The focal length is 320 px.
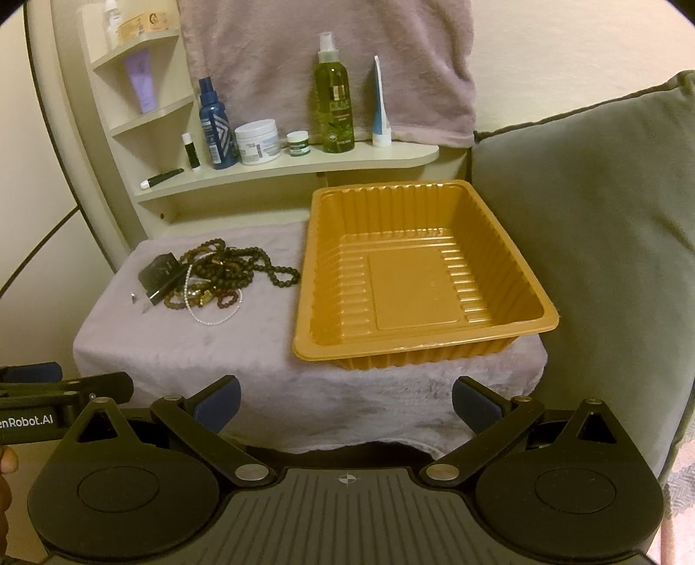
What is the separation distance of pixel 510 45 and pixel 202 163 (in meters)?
0.556

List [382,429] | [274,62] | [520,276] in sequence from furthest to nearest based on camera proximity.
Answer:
1. [274,62]
2. [382,429]
3. [520,276]

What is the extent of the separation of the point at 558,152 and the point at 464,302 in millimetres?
192

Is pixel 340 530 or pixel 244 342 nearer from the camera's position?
pixel 340 530

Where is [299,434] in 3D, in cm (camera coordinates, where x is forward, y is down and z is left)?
(35.3, 16.1, 5.5)

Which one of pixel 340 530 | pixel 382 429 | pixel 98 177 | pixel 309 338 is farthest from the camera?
pixel 98 177

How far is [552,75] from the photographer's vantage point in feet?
1.202

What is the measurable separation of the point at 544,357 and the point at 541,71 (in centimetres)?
46.5

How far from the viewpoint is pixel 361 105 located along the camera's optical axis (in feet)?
1.370

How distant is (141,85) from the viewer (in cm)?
34.4

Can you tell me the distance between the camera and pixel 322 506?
0.152 feet

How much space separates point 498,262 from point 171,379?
379 millimetres

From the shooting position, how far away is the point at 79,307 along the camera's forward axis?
0.524 m

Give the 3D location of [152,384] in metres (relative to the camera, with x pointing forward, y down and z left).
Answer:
(0.333, 0.107, 0.235)

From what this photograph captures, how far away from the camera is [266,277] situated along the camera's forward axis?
396mm

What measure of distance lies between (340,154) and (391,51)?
0.569ft

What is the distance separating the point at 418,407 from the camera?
1.018 ft

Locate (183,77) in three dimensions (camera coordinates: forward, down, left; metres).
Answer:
(0.391, -0.360, 0.267)

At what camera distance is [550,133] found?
26.7cm

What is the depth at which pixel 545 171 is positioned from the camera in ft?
0.877

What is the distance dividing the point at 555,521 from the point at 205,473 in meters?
0.064

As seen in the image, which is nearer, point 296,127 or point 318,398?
point 318,398

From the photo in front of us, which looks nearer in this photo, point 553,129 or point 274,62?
point 553,129
